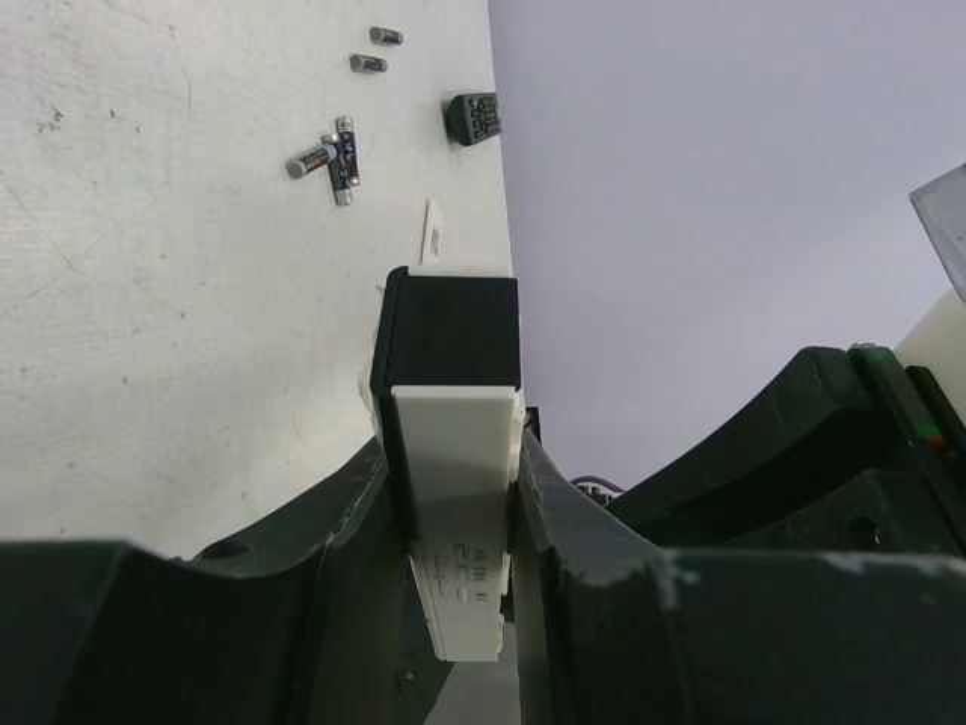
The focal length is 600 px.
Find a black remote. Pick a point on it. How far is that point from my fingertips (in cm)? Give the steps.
Where the fingertips would meet: at (459, 437), depth: about 14.9 cm
Black remote: at (474, 112), depth: about 58.6 cm
Forward = object depth - fingertip depth = 58.6 - 14.9 = 43.7 cm
Right of the fingertips: about 0.0 cm
Down from the fingertips: about -27.1 cm
Total distance = sqrt(forward^2 + right^2 + down^2) = sqrt(43.7^2 + 0.0^2 + (-27.1)^2) = 51.4 cm
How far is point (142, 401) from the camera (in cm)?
22.9
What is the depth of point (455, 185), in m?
0.59
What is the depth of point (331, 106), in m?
0.37
